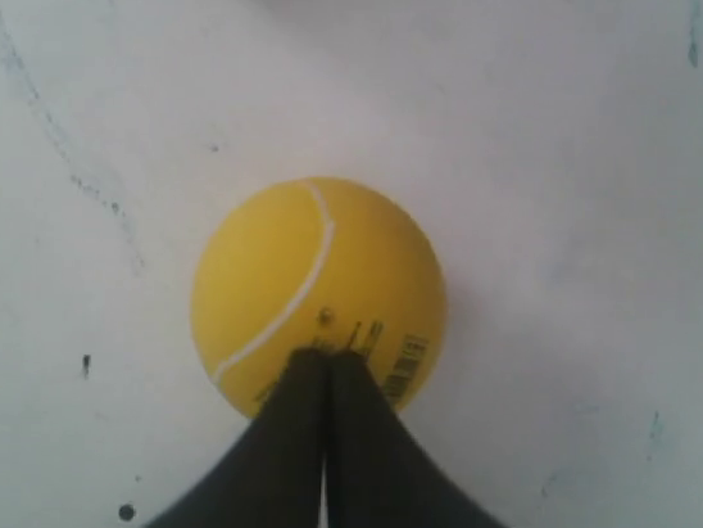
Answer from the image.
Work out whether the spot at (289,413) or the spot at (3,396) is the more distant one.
Looks like the spot at (3,396).
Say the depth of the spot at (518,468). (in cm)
The spot at (518,468) sits about 19.4 centimeters away.
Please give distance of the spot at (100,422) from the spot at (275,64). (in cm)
My estimate is 10.9 centimeters.
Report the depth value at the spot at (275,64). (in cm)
The depth is 17.1 centimeters.
